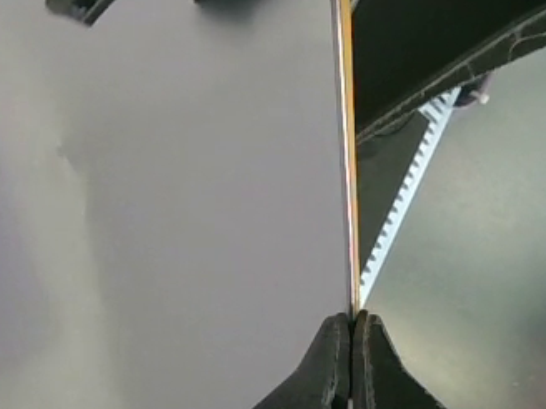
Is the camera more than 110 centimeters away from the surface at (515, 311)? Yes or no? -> No.
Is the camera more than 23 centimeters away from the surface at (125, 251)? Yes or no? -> No.
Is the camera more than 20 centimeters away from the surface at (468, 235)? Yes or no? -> Yes.
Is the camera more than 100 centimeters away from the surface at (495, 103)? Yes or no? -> No.
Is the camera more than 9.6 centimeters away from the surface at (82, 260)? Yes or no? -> Yes.
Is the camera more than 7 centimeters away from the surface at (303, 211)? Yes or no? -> Yes.
